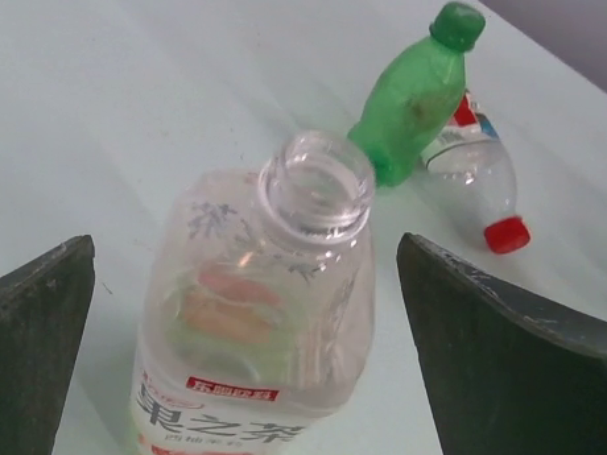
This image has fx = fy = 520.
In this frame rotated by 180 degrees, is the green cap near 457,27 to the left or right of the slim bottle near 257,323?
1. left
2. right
1.
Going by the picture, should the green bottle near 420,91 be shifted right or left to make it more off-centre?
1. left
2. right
2.
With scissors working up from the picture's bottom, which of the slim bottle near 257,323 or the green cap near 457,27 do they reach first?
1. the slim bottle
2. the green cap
1.
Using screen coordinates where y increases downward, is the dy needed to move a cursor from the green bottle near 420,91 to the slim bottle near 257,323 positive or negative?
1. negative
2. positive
2.
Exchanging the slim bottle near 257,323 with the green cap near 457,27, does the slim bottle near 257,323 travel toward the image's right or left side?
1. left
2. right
2.
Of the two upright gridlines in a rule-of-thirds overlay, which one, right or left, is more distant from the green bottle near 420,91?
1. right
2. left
2.
